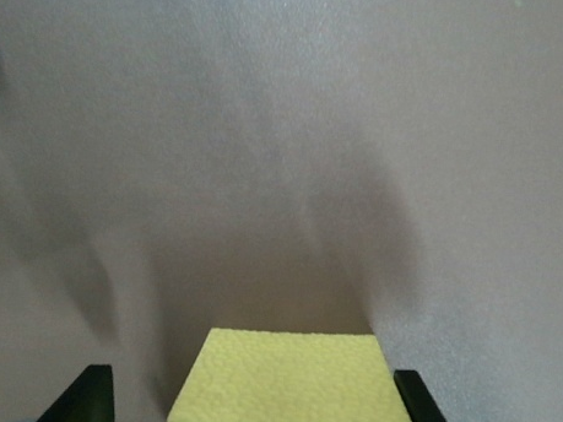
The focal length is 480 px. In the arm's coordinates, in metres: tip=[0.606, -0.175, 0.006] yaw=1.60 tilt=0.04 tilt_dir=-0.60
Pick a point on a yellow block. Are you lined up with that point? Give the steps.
Yellow block: pixel (294, 417)
Where the gripper would land: (253, 393)
Error right in the image ≈ 0.014 m
Error up in the image ≈ 0.017 m (measured in the arm's xy plane; from this camera angle, the point appears below the landing spot)
Image right, in the arm's axes = (cos(yaw), sin(yaw)) = (cos(1.60), sin(1.60)) = (-0.029, 1.000)
Image up, in the arm's axes = (-sin(yaw), cos(yaw)) = (-1.000, -0.029)
Move = error right * image right + error up * image up = 0.014 * (-0.029, 1.000) + 0.017 * (-1.000, -0.029) = (-0.017, 0.014) m
Target = tip + move = (0.606, -0.175) + (-0.017, 0.014) = (0.589, -0.161) m
Distance to move = sqrt((-0.017)^2 + 0.014^2) = 0.022 m
Lined up (within 0.02 m)? 0.022 >= 0.02, so no
